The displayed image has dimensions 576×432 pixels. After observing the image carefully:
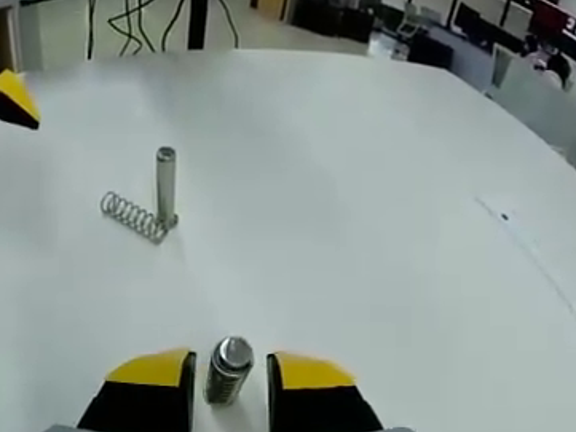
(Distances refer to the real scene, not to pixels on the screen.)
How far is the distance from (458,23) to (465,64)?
0.89 m

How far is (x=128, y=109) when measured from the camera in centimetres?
32.3

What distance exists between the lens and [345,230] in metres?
0.26

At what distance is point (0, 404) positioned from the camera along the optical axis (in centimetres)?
10.2

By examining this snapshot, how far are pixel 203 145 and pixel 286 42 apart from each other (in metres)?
3.93

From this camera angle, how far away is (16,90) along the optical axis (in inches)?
5.85

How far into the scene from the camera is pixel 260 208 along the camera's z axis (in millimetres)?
256

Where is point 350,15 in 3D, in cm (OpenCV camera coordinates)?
(106.9, -298.7, 440.8)

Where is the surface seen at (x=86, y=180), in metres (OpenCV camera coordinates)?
(-0.157, -0.028, 0.231)

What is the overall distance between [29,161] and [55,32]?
13.618ft

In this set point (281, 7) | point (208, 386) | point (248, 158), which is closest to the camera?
point (208, 386)

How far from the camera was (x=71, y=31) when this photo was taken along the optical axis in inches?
114.86

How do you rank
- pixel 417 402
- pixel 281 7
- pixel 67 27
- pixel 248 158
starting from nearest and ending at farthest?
pixel 417 402 < pixel 248 158 < pixel 67 27 < pixel 281 7

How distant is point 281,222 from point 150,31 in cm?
382.8

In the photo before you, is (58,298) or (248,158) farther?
(248,158)

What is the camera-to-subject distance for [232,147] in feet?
1.01

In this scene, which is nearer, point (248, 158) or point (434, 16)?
point (248, 158)

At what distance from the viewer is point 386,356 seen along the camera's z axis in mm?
188

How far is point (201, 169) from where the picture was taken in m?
0.27

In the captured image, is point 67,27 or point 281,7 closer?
point 67,27

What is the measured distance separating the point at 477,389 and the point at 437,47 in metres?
4.41

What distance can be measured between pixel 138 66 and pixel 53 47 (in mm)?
3323

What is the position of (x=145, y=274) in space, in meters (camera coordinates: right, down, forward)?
(-0.084, 0.036, 0.188)
